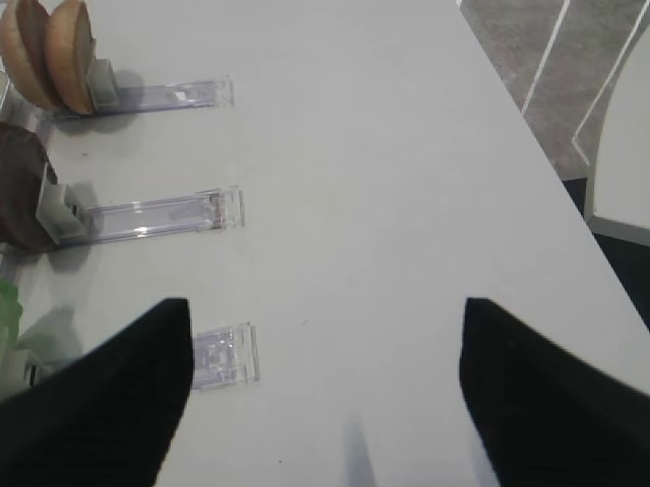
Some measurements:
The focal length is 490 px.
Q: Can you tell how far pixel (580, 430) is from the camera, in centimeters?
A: Roughly 7.1 cm.
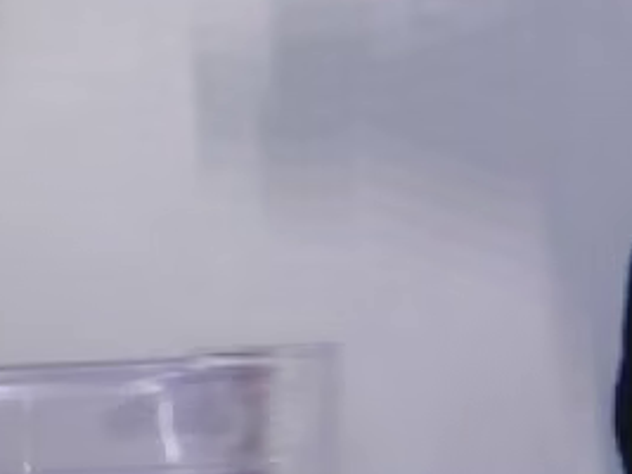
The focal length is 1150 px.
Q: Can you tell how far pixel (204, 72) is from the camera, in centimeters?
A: Roughly 28.6 cm.
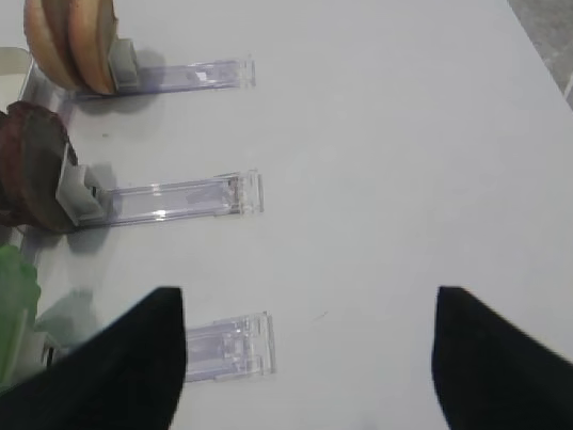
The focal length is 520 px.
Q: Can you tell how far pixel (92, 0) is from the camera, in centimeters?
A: Roughly 42.8 cm.
